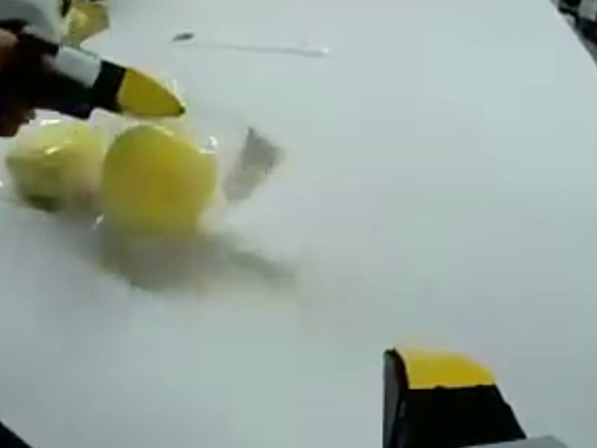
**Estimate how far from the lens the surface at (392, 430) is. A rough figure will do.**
87 mm

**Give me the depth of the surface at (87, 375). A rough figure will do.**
245 mm

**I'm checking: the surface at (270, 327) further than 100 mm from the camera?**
Yes

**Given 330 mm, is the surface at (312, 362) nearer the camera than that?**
Yes

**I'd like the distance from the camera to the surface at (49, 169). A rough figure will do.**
343 mm

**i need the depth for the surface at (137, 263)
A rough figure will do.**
316 mm

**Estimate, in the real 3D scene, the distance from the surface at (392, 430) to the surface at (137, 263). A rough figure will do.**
269 mm

